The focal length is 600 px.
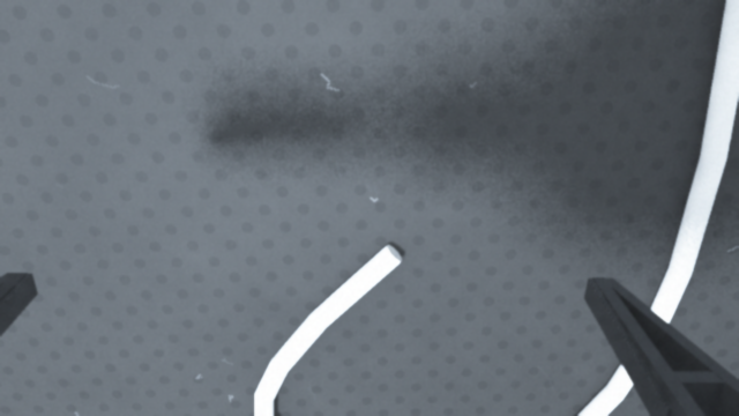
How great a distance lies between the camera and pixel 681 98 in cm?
17.4

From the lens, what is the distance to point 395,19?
16.3cm

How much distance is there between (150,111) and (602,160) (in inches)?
5.30

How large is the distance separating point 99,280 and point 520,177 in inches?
5.49

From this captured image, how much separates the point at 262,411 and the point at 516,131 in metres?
0.13

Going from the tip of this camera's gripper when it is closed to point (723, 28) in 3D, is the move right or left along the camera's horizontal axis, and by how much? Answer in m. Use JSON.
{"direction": "right", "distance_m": 0.107}

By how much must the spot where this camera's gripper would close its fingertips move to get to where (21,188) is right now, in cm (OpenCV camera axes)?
(-9.5, -2.1, 6.8)

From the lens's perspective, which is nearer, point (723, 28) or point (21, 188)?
point (723, 28)

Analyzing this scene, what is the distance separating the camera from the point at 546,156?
0.593 ft

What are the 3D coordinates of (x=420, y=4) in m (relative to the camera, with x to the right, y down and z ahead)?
(0.014, -0.055, 0.162)

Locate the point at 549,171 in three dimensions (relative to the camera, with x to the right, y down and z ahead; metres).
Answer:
(0.055, -0.011, 0.183)

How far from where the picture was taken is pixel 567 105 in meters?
0.17

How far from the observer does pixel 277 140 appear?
0.18m

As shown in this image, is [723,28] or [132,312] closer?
[723,28]

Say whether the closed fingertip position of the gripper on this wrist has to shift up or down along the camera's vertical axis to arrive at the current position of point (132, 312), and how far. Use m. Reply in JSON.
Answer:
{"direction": "down", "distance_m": 0.020}

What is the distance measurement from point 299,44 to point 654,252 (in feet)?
0.43

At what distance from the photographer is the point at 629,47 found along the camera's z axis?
167mm

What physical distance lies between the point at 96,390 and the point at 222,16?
14.2cm

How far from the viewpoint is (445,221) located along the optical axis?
18.9 cm

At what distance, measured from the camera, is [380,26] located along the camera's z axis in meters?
0.16

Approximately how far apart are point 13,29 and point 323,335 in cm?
13.1

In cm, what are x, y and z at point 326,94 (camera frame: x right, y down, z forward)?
(-1.2, -3.3, 17.2)

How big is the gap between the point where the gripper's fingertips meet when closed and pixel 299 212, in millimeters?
75

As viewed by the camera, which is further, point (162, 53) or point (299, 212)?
point (299, 212)

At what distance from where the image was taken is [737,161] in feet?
0.60
